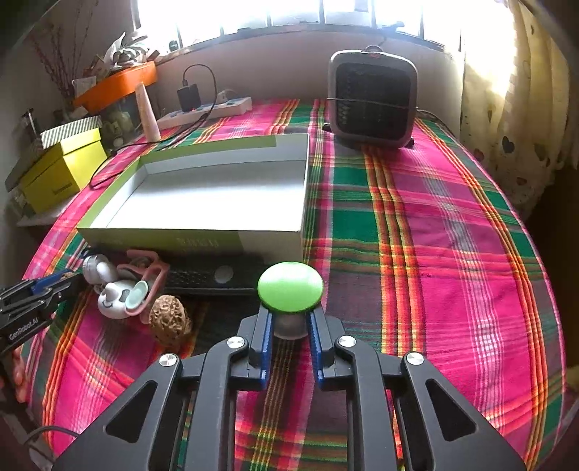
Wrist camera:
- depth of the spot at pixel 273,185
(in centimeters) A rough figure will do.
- 22 cm
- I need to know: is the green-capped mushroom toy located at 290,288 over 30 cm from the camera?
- No
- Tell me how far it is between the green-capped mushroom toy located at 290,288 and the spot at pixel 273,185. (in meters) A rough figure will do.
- 0.14 m
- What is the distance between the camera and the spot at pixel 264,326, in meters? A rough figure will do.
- 0.09 m
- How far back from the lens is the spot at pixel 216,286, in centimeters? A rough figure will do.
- 13 cm
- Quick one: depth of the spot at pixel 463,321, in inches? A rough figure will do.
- 4 in
